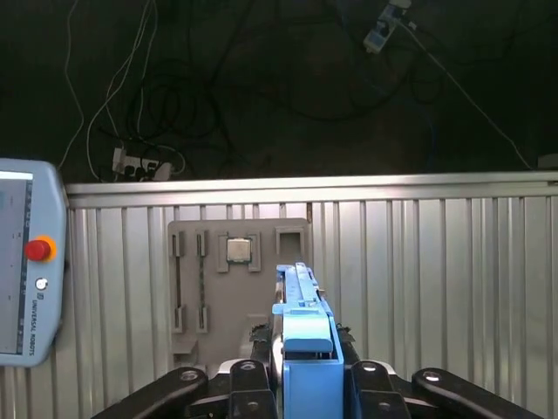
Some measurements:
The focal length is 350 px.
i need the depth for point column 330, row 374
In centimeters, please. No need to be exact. 12 centimeters
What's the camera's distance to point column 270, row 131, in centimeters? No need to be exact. 134 centimeters
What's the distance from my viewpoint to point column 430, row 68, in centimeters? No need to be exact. 133 centimeters
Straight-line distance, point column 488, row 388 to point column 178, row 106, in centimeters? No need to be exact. 129 centimeters
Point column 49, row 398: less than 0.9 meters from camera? Yes
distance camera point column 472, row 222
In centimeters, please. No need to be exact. 51 centimeters
